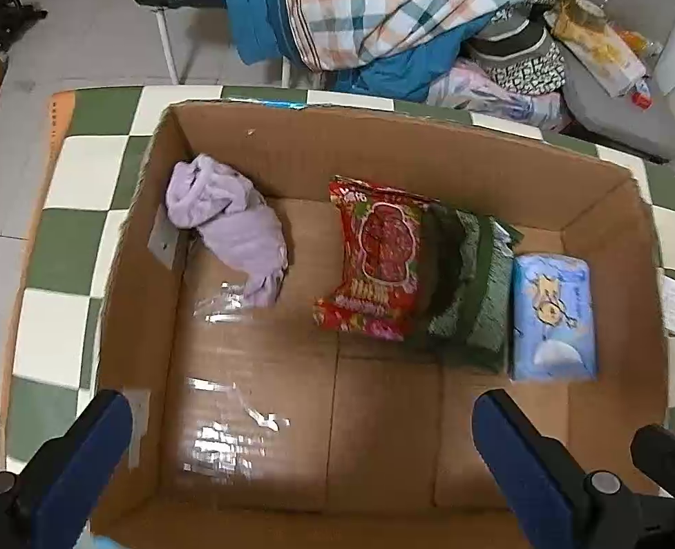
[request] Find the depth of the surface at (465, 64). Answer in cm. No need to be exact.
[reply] roughly 84 centimetres
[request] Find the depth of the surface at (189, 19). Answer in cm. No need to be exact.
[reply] roughly 121 centimetres
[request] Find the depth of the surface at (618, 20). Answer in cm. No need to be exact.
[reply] roughly 78 centimetres
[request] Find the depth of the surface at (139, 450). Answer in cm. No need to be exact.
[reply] roughly 22 centimetres
